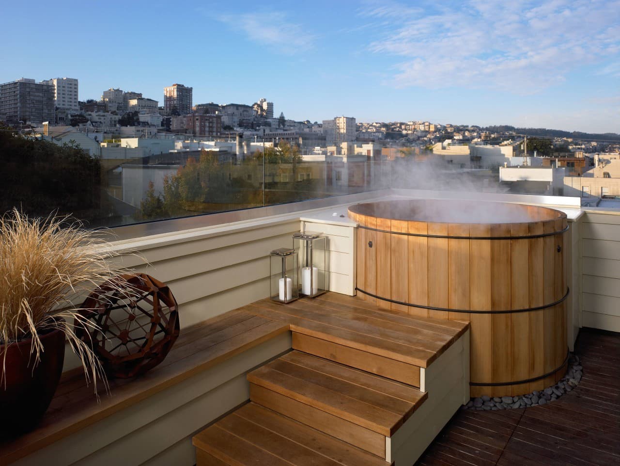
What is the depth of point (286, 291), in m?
2.928
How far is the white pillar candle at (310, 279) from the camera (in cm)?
305.3
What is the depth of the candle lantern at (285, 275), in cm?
301.8
